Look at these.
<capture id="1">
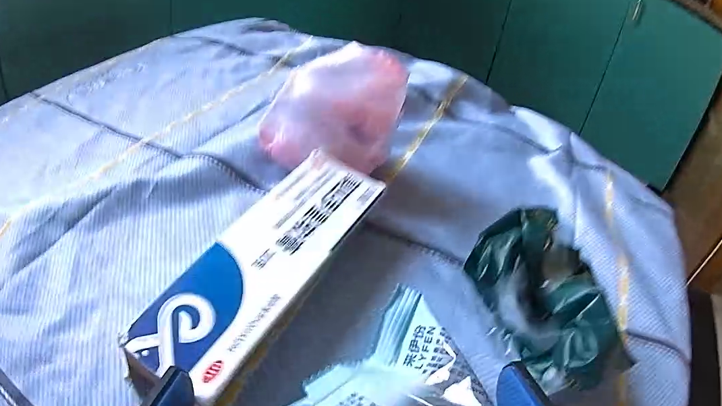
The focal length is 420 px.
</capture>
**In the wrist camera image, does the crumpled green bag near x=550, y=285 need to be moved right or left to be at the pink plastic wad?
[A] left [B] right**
[A]

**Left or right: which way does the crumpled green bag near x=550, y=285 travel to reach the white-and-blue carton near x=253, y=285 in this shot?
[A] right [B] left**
[B]

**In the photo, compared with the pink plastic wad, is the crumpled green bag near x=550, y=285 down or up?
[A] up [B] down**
[B]

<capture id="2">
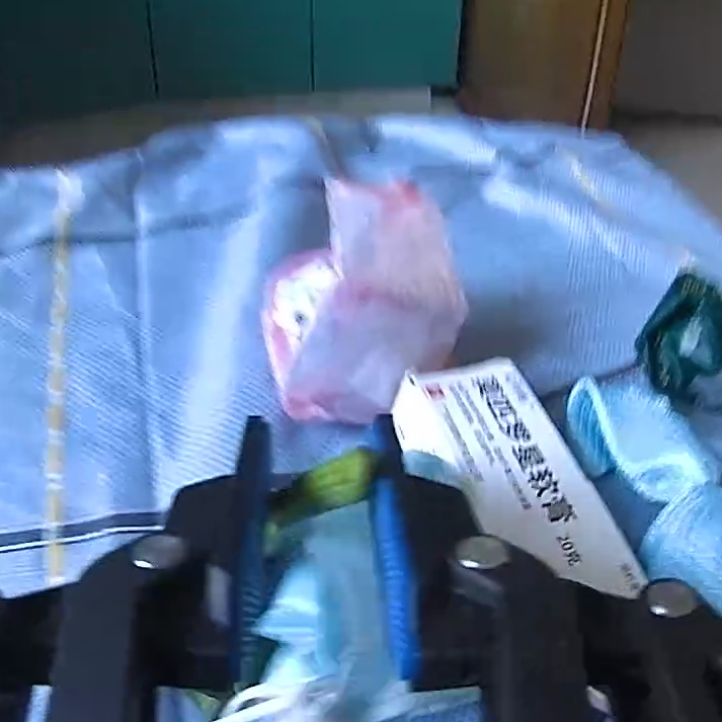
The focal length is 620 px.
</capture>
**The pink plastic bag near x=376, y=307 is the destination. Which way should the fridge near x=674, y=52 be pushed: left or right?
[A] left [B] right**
[A]

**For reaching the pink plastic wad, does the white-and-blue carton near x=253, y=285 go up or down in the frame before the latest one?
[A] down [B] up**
[B]

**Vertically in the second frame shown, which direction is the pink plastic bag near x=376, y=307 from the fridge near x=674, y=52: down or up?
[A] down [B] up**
[A]

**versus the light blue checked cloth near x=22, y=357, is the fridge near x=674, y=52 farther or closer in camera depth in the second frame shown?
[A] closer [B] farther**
[B]

